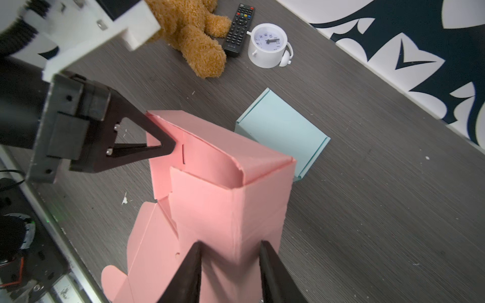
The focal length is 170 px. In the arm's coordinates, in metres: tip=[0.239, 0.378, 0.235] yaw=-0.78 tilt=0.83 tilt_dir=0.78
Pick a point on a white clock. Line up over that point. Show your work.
White clock: pixel (268, 53)
Where the gripper would land: (229, 249)
Offset right in the picture: about 0.092 m
Offset up in the picture: about 0.346 m
Picture right, in the arm's axes = (cos(yaw), sin(yaw)) = (cos(-0.78), sin(-0.78)) = (0.711, -0.703)
Picture up, in the arm's axes = (-sin(yaw), cos(yaw)) = (0.703, 0.711)
Move = offset right * picture right + offset up * picture up = 0.092 * (0.711, -0.703) + 0.346 * (0.703, 0.711) = (0.309, 0.181) m
Target = tip + move = (0.239, 0.378) + (0.309, 0.181) = (0.548, 0.559) m
Length of the move = sqrt(0.309^2 + 0.181^2) = 0.358 m
Lined up before the move (within 0.02 m)? 0.358 >= 0.02, so no
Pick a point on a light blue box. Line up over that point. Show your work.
Light blue box: pixel (270, 122)
Where the gripper would land: (229, 249)
Offset right in the picture: about 0.081 m
Offset up in the picture: about 0.180 m
Picture right, in the arm's axes = (cos(yaw), sin(yaw)) = (cos(-0.78), sin(-0.78)) = (0.711, -0.703)
Picture up, in the arm's axes = (-sin(yaw), cos(yaw)) = (0.703, 0.711)
Move = offset right * picture right + offset up * picture up = 0.081 * (0.711, -0.703) + 0.180 * (0.703, 0.711) = (0.184, 0.071) m
Target = tip + move = (0.239, 0.378) + (0.184, 0.071) = (0.423, 0.449) m
Length of the move = sqrt(0.184^2 + 0.071^2) = 0.197 m
Lined up before the move (within 0.02 m)? 0.197 >= 0.02, so no
